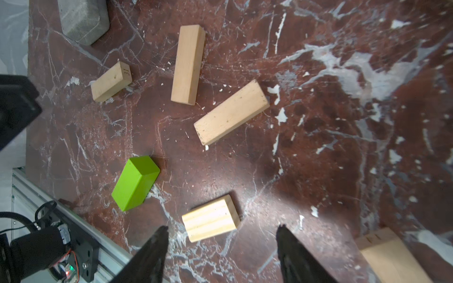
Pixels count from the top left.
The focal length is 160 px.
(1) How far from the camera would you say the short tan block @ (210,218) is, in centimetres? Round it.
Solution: The short tan block @ (210,218) sits about 16 centimetres away.
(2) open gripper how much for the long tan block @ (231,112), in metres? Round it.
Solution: I'd estimate 0.03 metres.
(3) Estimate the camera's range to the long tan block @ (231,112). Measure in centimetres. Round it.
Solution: Looks like 15 centimetres.
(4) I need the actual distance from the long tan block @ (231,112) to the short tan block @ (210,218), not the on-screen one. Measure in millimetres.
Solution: Estimated: 103 millimetres.
